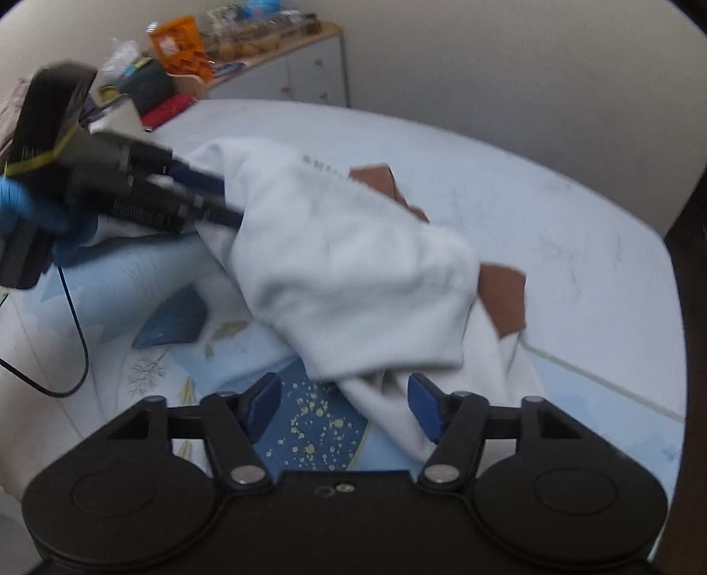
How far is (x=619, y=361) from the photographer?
9.00 inches

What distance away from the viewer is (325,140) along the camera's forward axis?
1.405ft

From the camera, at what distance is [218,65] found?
0.661m

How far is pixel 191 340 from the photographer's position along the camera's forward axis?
26.7 centimetres

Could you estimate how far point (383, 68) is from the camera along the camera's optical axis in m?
0.890

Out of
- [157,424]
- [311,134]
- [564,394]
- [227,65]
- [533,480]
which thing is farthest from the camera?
[227,65]

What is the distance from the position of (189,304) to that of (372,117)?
385 mm

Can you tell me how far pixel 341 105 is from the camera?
103.4cm

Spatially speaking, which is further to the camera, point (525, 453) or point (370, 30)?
point (370, 30)

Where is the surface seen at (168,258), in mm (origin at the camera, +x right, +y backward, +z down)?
(-208, -327, -57)

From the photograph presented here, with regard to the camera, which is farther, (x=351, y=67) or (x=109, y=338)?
(x=351, y=67)

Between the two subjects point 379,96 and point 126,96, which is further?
point 379,96

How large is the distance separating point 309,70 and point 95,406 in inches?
39.81

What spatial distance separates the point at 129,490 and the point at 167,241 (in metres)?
0.367

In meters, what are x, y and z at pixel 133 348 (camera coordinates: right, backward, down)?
(-0.213, -0.269, 0.038)

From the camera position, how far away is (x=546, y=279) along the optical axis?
11.02 inches

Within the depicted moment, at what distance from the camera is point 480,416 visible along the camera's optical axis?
82 millimetres

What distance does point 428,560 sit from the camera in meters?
0.038

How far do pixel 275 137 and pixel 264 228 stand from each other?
0.332m

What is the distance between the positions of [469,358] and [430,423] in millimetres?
101

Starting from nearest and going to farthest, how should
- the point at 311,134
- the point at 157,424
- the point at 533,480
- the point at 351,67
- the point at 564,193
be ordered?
1. the point at 533,480
2. the point at 157,424
3. the point at 564,193
4. the point at 311,134
5. the point at 351,67

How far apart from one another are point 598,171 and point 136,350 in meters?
1.148

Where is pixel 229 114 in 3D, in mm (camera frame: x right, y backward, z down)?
(-240, -526, -372)
